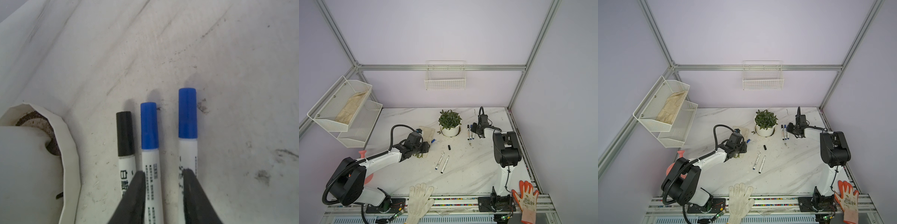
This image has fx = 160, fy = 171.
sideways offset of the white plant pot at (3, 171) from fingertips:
0.12m to the left
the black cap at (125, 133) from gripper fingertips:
0.05m
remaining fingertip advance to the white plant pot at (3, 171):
0.02m
